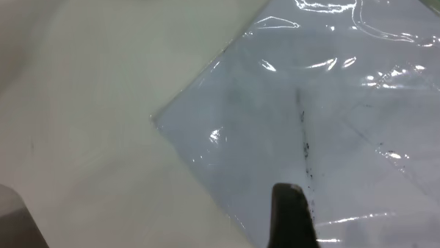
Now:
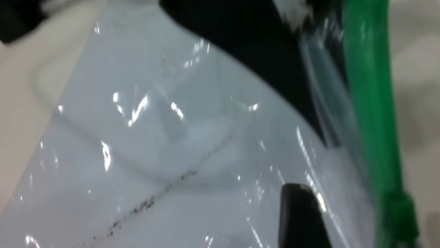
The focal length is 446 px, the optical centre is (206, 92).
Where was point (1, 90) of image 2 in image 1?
[125, 98]
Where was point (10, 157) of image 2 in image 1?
[147, 138]
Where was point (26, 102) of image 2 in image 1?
[144, 101]
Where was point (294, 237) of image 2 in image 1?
on the gripper
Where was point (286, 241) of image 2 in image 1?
on the gripper
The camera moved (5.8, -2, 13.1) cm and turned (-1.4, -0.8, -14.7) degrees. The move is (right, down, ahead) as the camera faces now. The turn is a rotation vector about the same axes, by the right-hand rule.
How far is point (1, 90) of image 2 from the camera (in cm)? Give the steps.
Match in image 1: (125, 98)
Lens distortion: small
Corrected for the turn = (125, 98) rotated by (1.4, 0.8, 14.7) degrees = (134, 67)
Disparity in x = 134 - 1 = 133 px
Pixels from centre = 134 - 206 = -72 px
Depth = (focal length * move right - pixels from centre * move ahead) / disparity = (446 * 5.8 - (-72) * 13.1) / 133 = (2586.8 - (-943.2)) / 133 = 3530 / 133 = 26.5 cm
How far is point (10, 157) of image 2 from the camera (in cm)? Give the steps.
Match in image 1: (147, 138)
Lens distortion: small
Corrected for the turn = (147, 138) rotated by (1.4, 0.8, 14.7) degrees = (145, 111)
Disparity in x = 145 - 10 = 135 px
Pixels from centre = 145 - 206 = -61 px
Depth = (focal length * move right - pixels from centre * move ahead) / disparity = (446 * 5.8 - (-61) * 13.1) / 135 = (2586.8 - (-799.1)) / 135 = 3385.9 / 135 = 25.1 cm
